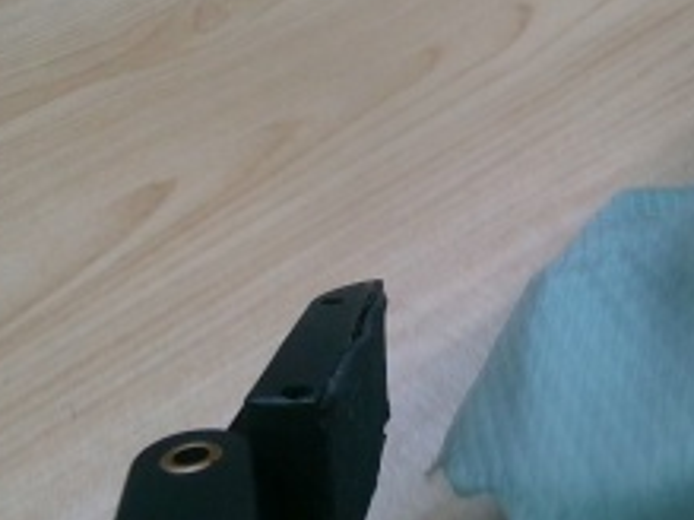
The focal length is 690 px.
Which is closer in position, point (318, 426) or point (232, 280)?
point (318, 426)

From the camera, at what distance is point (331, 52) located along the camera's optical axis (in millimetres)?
210

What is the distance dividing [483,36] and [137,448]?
0.475 feet

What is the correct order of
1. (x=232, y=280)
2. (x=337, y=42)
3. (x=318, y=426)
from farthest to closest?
1. (x=337, y=42)
2. (x=232, y=280)
3. (x=318, y=426)

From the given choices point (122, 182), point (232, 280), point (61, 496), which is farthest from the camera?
point (122, 182)

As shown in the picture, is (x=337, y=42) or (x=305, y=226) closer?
(x=305, y=226)

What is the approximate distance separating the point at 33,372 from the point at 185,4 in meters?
0.129

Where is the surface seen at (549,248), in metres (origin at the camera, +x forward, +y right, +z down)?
(0.155, 0.047, -0.003)

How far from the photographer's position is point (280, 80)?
206 millimetres

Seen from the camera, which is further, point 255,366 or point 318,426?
point 255,366

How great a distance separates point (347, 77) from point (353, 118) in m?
0.017

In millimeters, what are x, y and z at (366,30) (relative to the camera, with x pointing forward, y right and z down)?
(214, 7, -69)

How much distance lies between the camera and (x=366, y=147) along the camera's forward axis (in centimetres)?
18.5

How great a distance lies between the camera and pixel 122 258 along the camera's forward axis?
177 mm

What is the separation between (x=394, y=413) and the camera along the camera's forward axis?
139 millimetres

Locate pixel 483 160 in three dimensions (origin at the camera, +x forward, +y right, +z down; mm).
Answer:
(175, 35, -26)

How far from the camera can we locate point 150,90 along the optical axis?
0.212m

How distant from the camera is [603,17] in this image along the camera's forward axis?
0.201m

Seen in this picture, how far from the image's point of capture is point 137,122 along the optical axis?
0.205m

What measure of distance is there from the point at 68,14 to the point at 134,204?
0.091 m

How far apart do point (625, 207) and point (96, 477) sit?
127 millimetres

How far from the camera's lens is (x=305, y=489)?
0.076 m

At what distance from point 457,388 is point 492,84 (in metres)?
0.093
